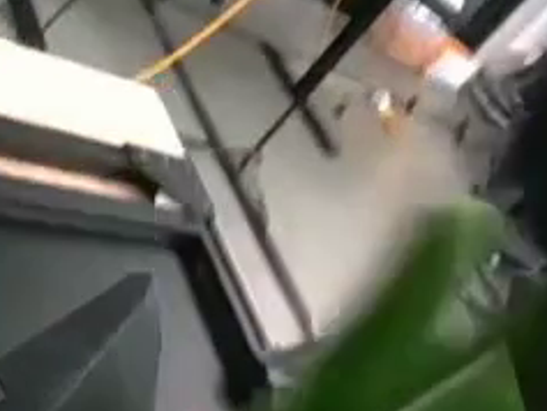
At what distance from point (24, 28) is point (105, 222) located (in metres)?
1.961

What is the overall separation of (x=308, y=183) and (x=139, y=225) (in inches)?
91.50

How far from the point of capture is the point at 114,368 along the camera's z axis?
83mm

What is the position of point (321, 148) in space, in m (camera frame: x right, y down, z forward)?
(0.201, -0.235, 3.090)

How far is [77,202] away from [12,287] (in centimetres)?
7.2

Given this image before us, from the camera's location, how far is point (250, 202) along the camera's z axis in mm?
2392

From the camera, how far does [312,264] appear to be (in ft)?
7.830

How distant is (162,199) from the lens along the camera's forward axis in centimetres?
49.8

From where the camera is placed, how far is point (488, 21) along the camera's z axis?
5.062 m

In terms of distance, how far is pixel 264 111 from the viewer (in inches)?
116.24

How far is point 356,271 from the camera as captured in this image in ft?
8.381

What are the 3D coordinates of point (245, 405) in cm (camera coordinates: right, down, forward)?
(-1.5, 11.0, 41.8)

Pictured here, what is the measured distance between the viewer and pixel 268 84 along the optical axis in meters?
3.182

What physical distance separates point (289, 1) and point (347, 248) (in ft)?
6.176

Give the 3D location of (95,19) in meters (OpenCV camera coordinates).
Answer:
(-0.609, -0.639, 2.552)

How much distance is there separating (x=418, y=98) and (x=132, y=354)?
449.3 cm

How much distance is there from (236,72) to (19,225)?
2678 mm

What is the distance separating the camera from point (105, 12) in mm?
2647
